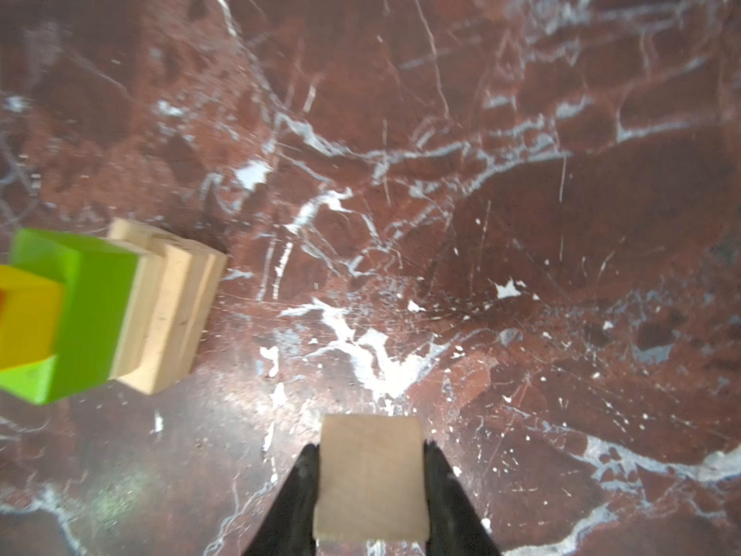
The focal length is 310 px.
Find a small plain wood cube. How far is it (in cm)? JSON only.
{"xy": [370, 501], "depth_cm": 8.3}
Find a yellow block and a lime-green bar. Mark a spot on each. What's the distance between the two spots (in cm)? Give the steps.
Yellow block: at (28, 315), depth ≈ 10.9 cm
Lime-green bar: at (80, 261), depth ≈ 12.1 cm
Difference across the image ≈ 2.0 cm
Depth difference = 12.1 - 10.9 = 1.2 cm
Distance = sqrt(difference across the image^2 + depth difference^2) = sqrt(2.0^2 + 1.2^2) = 2.3 cm
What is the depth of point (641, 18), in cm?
15.5
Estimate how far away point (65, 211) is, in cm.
20.5
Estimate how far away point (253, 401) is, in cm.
19.0
